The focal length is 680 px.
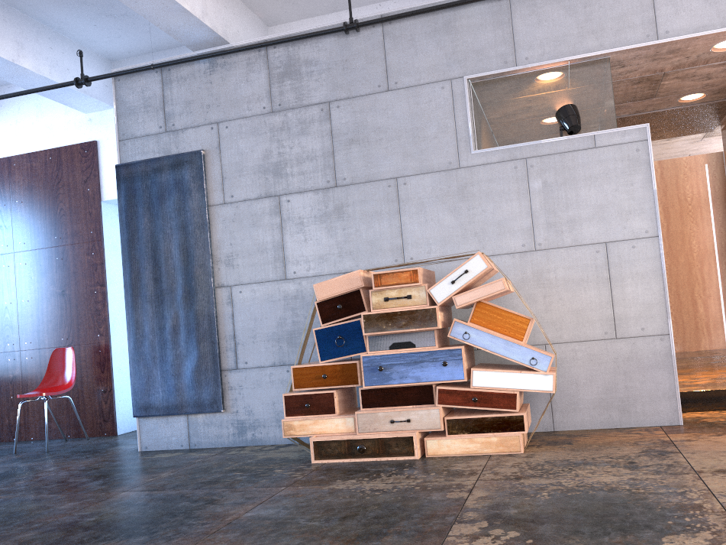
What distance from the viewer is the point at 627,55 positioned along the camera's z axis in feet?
16.4

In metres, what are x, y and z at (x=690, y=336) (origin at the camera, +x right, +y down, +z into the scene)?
(4.49, 0.88, 9.09)

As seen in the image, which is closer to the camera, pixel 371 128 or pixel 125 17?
pixel 371 128

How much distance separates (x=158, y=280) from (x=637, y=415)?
3997 millimetres

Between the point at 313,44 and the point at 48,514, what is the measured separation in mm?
3914

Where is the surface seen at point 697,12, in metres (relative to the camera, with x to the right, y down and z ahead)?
(2.36, -1.83, 4.74)

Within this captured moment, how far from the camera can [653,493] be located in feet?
9.88

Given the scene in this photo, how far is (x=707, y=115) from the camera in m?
6.76

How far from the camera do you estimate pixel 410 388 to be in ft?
14.7

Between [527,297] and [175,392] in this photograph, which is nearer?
[527,297]

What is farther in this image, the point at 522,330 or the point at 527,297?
the point at 527,297

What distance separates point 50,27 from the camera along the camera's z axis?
6564 millimetres

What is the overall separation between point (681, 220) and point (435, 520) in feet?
25.3

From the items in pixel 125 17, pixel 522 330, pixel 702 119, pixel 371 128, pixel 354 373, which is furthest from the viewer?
pixel 702 119

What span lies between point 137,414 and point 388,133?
3193mm

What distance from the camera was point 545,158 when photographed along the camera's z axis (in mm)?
4994

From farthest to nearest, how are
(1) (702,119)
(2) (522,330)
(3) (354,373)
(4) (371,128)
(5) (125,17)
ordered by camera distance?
1. (1) (702,119)
2. (5) (125,17)
3. (4) (371,128)
4. (3) (354,373)
5. (2) (522,330)

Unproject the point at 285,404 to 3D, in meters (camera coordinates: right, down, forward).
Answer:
(-0.54, 0.93, 4.77)

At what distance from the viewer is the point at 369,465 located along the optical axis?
4.27 m

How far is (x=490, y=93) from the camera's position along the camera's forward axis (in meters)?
5.25

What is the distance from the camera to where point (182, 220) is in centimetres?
583

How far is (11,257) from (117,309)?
1378mm

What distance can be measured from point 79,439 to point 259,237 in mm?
3298
